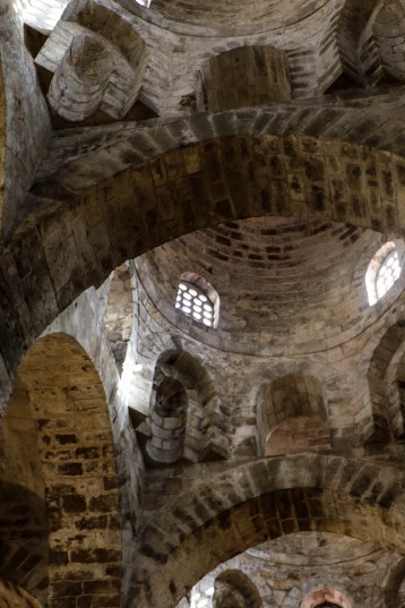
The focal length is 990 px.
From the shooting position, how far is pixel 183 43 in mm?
10785

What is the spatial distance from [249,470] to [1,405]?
4217 millimetres

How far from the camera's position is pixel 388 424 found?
1025 cm

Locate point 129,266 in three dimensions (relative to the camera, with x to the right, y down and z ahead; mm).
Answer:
(-850, -434, 11552)

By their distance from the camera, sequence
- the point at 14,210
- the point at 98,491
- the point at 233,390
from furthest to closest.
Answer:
the point at 233,390
the point at 98,491
the point at 14,210

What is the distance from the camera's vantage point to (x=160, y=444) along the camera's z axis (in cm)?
1064

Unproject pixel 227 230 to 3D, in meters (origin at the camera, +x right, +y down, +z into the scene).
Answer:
(0.37, -1.06, 14.27)

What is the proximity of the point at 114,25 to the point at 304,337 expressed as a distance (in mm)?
4480

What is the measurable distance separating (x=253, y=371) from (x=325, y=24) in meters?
4.14

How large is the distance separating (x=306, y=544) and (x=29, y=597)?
456 cm

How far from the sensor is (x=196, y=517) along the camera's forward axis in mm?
9908

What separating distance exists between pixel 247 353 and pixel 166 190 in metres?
4.30

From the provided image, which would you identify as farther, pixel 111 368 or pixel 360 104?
pixel 111 368

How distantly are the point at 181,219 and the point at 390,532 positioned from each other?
387cm

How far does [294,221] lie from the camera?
47.5ft

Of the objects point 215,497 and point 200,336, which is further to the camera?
point 200,336

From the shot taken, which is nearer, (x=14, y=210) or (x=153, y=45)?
(x=14, y=210)

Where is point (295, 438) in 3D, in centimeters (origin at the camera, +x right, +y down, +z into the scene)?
(133, 192, 1408)

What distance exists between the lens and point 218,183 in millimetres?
8332

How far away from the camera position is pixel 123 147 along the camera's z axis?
8182 mm

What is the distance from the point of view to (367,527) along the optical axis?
10.0m

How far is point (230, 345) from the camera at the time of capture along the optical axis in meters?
12.3

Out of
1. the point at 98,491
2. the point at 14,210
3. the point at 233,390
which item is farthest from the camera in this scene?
the point at 233,390
